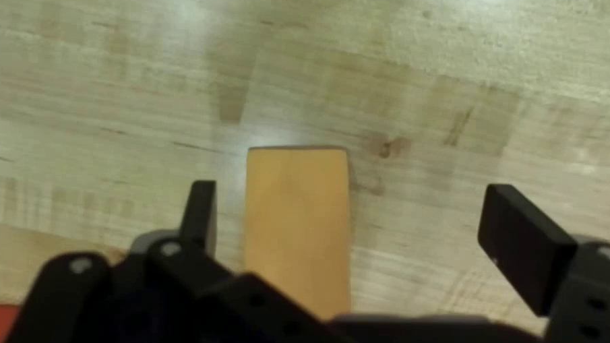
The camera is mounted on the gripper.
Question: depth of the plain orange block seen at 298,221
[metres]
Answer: 0.165 metres

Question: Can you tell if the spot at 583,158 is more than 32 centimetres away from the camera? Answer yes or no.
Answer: no

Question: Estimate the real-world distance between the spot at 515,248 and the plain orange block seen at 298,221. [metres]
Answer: 0.064 metres

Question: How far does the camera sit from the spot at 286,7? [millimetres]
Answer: 154 millimetres

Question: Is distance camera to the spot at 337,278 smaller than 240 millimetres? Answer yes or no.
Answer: yes

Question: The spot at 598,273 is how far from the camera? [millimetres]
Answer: 115 millimetres

